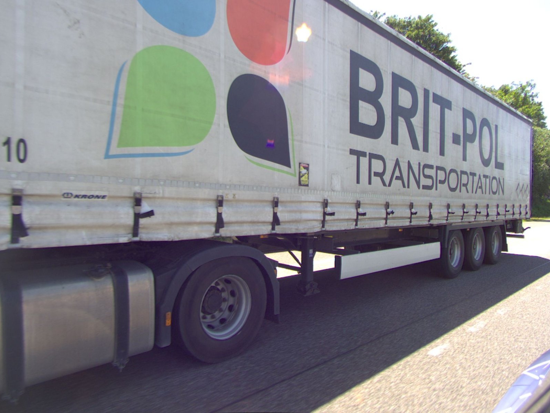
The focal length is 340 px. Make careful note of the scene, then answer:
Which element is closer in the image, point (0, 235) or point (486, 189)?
point (0, 235)

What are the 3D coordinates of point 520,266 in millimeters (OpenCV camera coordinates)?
(5716, 1350, 8233)

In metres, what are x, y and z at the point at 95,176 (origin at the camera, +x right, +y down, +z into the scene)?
(-1.24, -0.20, 2.29)

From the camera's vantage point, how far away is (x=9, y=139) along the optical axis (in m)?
2.05

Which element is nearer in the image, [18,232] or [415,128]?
[18,232]

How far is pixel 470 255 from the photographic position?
7233mm

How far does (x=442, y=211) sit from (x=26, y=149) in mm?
6265

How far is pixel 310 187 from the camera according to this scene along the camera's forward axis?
147 inches

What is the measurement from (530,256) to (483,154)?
399 centimetres

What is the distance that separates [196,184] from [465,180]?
6151mm

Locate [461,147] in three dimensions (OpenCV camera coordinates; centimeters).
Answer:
(366, -111, 686)

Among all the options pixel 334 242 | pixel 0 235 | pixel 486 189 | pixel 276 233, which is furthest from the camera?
pixel 486 189

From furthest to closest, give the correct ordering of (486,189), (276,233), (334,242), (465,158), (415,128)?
(486,189), (465,158), (415,128), (334,242), (276,233)

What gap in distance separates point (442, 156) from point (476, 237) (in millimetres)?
2529

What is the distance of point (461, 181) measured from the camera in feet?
22.5

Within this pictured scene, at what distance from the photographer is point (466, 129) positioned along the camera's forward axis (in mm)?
7033

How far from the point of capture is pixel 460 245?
24.4 ft

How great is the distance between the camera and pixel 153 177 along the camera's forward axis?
2532 millimetres

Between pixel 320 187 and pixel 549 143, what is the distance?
53.6 m

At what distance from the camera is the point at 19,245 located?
2.08 metres

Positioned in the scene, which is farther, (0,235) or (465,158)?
(465,158)

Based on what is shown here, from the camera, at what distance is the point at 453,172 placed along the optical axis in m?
6.63

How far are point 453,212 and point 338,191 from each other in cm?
361
